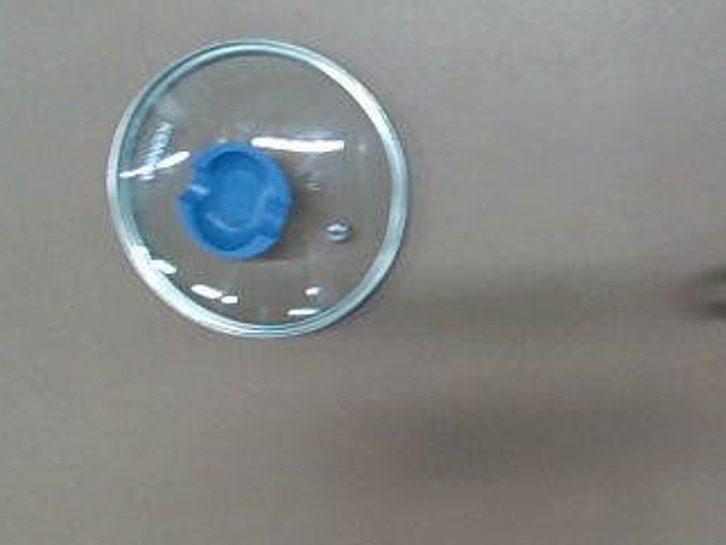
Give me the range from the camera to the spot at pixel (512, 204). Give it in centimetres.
49.7
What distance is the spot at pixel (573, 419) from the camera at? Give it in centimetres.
51.4
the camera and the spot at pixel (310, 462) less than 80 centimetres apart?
yes
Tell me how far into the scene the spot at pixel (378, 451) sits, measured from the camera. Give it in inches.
21.3
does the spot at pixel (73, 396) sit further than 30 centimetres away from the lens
yes
